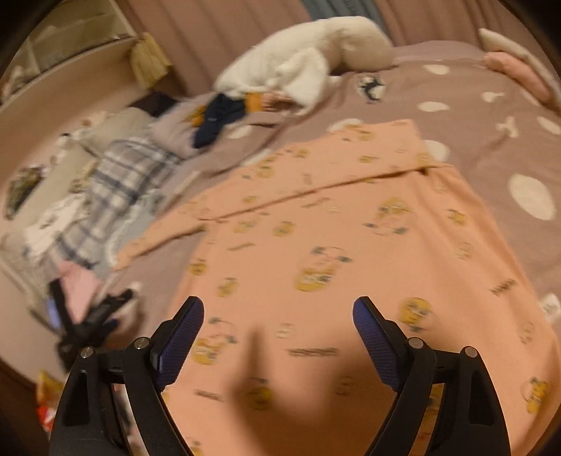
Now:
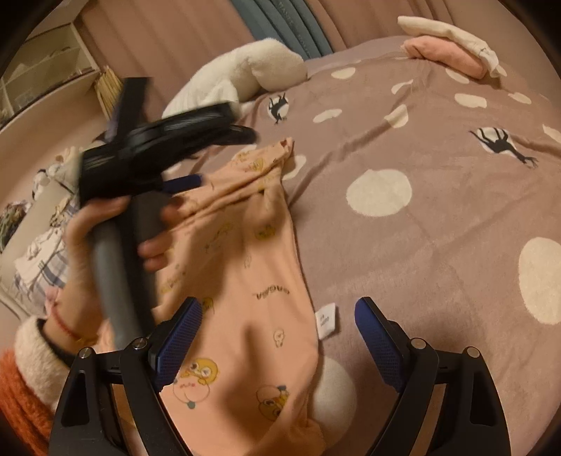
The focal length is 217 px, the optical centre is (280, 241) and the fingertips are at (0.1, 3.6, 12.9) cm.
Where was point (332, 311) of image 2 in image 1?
[555, 300]
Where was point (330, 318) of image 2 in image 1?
[557, 306]
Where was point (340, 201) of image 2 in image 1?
[510, 199]
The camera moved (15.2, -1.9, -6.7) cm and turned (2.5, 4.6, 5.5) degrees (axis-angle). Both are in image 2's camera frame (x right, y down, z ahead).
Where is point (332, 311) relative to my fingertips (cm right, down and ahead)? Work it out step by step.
In image 1: (555, 300)
Lens distortion: too large to triangulate
Estimated depth ≈ 12.5 cm
Right of the camera ≈ 3.2 cm
Down from the camera ≈ 4.3 cm
Offset = (right, down, depth) - fingertips = (3.2, 4.3, 12.5) - (0.1, 3.6, 12.9) = (3.1, 0.7, -0.4) cm
Between the fingers? maybe
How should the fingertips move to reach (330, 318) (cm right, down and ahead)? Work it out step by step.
In image 1: (557, 306)
Lens distortion: too large to triangulate
Estimated depth ≈ 12.3 cm
Right of the camera ≈ 3.0 cm
Down from the camera ≈ 4.6 cm
Offset = (right, down, depth) - fingertips = (3.0, 4.6, 12.3) - (0.1, 3.6, 12.9) = (2.9, 1.0, -0.6) cm
Between the fingers? maybe
